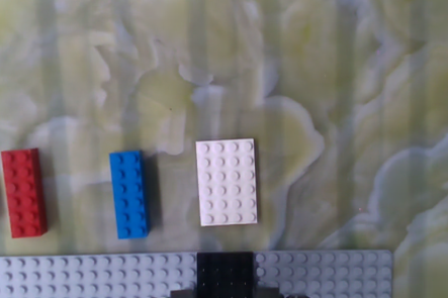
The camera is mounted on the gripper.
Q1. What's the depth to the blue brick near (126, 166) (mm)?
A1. about 246 millimetres

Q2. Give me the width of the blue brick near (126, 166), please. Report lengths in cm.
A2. about 1.7 centimetres

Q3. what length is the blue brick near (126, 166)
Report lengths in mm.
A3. about 47 millimetres

